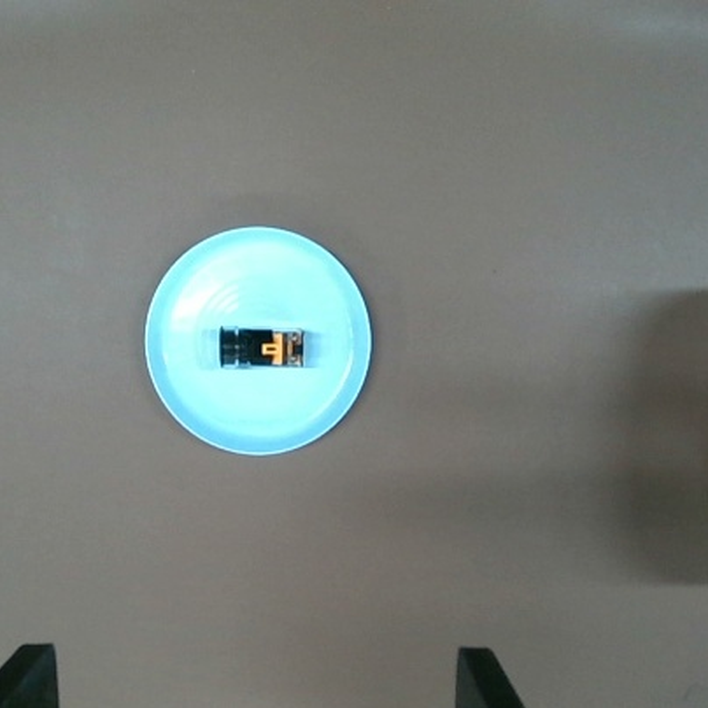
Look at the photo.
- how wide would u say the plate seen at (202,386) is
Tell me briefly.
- The physical width of the plate seen at (202,386) comes out to 18.7 cm.
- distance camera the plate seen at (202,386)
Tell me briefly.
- From where the picture was taken, the plate seen at (202,386) is about 57.7 cm away.
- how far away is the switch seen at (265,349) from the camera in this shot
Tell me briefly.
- From the lens, the switch seen at (265,349) is about 53.9 cm away.
